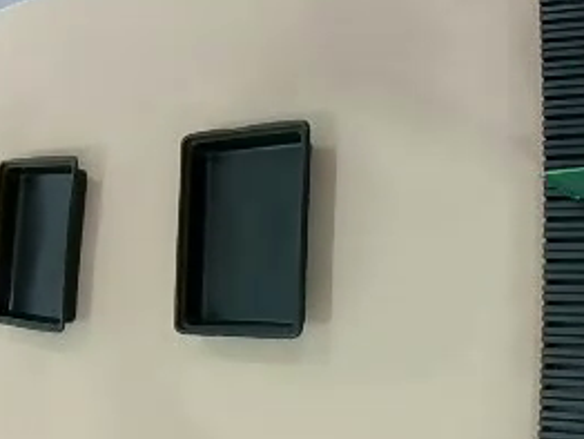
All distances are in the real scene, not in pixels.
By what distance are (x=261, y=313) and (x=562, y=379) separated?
0.286 metres

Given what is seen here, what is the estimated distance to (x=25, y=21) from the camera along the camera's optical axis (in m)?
0.963

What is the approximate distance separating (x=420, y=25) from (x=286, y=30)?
13.7 cm

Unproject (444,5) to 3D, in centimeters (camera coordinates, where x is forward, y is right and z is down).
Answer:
(67.4, 13.0, -18.9)

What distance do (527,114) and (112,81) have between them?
461mm

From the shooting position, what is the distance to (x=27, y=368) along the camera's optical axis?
887 millimetres

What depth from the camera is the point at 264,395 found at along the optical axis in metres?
0.718

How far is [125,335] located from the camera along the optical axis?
812 mm

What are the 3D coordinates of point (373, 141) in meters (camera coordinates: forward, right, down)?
(0.693, 0.070, -0.069)

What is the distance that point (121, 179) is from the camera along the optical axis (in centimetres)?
84.0

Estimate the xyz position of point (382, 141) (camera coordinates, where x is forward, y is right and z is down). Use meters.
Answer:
(0.688, 0.077, -0.068)

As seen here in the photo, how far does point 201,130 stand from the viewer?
2.600 ft

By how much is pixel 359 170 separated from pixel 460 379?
0.660ft

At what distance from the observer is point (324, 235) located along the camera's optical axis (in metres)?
0.706

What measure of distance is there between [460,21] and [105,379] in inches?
19.96

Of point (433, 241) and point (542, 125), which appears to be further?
point (433, 241)

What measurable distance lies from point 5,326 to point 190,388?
0.294 meters

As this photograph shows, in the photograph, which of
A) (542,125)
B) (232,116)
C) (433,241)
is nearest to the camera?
(542,125)

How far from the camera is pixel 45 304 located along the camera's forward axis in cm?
87.9

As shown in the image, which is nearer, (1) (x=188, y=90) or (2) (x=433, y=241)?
(2) (x=433, y=241)

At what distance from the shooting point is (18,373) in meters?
0.894

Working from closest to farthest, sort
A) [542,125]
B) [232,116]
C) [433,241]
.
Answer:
1. [542,125]
2. [433,241]
3. [232,116]
